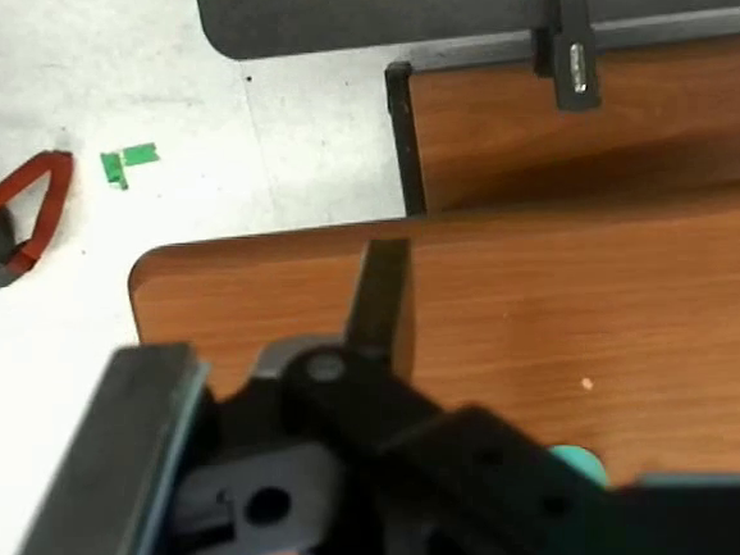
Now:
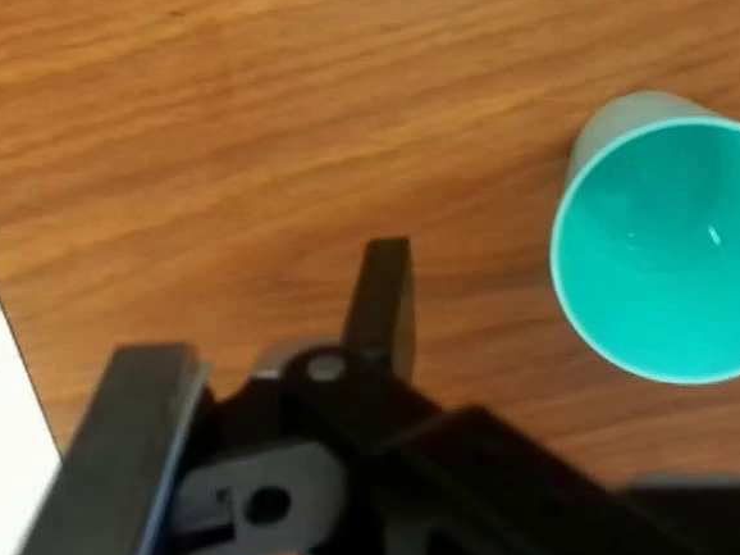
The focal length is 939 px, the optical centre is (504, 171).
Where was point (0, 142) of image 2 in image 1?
hidden
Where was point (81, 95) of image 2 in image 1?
hidden
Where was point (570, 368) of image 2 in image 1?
out of view
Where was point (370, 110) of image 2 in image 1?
hidden
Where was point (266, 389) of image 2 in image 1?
on the gripper
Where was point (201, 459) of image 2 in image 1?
on the gripper
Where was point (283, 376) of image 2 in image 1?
on the gripper
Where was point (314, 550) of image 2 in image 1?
on the gripper
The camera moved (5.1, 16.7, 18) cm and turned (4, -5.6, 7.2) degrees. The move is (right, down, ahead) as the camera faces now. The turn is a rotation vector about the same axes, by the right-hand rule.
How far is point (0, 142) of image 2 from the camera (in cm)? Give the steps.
Same point in image 1: hidden, so can't triangulate
Depth ≈ 24.5 cm
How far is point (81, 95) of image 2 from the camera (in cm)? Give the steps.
Same point in image 1: hidden, so can't triangulate
Depth ≈ 24.1 cm
